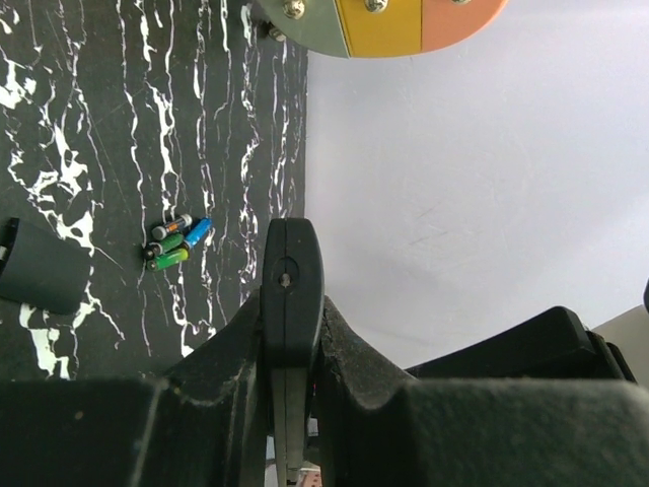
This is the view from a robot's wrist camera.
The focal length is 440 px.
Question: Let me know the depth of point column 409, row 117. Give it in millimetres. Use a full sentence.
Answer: Along the camera's viewing axis, point column 409, row 117 is 722 millimetres out.

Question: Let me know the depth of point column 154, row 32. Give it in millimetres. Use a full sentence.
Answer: Along the camera's viewing axis, point column 154, row 32 is 303 millimetres out.

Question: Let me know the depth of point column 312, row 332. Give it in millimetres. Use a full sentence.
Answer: Along the camera's viewing axis, point column 312, row 332 is 91 millimetres out.

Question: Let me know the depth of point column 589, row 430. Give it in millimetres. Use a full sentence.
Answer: Along the camera's viewing axis, point column 589, row 430 is 33 millimetres out.

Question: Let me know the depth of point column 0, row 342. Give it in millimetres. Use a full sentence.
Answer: Along the camera's viewing axis, point column 0, row 342 is 205 millimetres out.

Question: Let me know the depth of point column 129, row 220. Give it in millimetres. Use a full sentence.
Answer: Along the camera's viewing axis, point column 129, row 220 is 294 millimetres out.

